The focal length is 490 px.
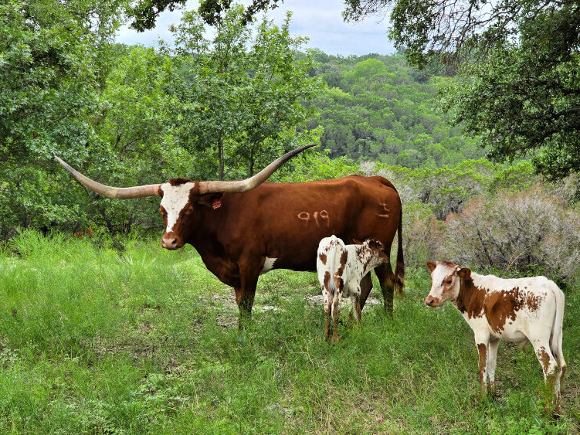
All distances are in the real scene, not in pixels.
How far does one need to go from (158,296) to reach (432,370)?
4192 mm

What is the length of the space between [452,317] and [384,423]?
7.80 ft

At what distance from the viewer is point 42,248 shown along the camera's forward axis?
9.35 metres

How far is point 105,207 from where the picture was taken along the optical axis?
49.0ft

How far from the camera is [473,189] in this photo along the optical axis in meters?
27.0

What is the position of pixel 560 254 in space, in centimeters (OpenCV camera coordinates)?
(585, 80, 1060)

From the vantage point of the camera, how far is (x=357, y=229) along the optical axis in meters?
6.06

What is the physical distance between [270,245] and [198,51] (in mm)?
8795

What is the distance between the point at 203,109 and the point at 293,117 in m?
2.25

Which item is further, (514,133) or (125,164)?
(125,164)

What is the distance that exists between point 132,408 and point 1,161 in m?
7.82

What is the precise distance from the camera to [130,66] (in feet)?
58.0

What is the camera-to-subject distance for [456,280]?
412 centimetres

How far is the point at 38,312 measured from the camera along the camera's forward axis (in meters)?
5.87

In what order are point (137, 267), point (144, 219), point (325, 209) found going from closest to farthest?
point (325, 209) < point (137, 267) < point (144, 219)

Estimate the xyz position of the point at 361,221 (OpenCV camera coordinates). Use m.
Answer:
(0.88, 0.05, 6.05)

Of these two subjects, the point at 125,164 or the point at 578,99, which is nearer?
the point at 578,99

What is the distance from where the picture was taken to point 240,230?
5.54m

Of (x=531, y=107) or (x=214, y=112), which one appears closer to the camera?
(x=531, y=107)

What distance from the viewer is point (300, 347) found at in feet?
16.2

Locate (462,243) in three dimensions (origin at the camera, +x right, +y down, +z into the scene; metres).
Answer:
(4.38, 0.67, 12.41)

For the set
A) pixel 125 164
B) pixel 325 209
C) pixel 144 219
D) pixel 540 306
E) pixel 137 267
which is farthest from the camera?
pixel 144 219

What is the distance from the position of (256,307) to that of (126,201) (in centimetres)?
963
